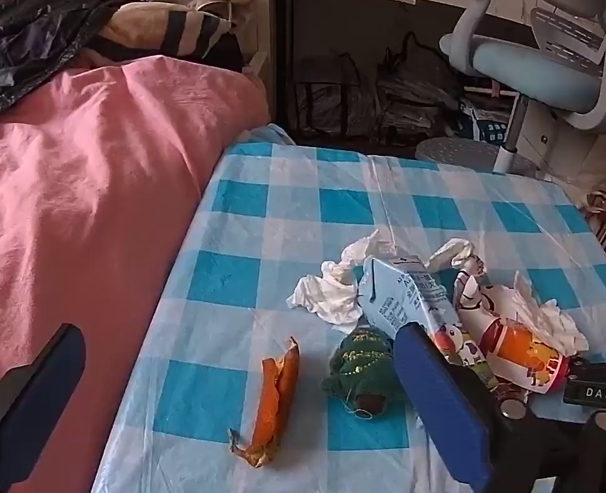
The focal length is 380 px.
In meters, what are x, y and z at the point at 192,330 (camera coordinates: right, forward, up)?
(-0.082, 0.278, -0.065)

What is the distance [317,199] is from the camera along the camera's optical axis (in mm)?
416

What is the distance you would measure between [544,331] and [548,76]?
564mm

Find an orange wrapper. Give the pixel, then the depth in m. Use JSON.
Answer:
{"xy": [271, 407], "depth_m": 0.220}

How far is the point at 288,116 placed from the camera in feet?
4.45

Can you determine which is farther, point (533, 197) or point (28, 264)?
point (533, 197)

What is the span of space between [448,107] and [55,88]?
54.33 inches

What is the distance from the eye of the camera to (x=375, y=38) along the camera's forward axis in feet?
4.71

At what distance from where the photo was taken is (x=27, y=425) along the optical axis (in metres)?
0.07

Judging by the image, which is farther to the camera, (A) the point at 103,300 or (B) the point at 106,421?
(A) the point at 103,300

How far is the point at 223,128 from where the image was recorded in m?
0.49

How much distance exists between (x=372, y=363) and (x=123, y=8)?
676 millimetres

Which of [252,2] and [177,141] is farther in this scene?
[252,2]

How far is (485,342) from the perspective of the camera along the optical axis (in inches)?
10.60

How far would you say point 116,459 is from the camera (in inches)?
7.65

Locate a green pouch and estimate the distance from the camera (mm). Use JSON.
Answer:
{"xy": [365, 363], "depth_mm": 245}

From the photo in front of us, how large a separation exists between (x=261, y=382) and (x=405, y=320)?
0.11 metres

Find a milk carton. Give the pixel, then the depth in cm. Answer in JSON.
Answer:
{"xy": [402, 295], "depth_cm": 26.5}

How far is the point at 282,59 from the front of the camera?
1181 mm

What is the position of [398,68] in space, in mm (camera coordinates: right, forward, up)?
(408, 1394, 695)
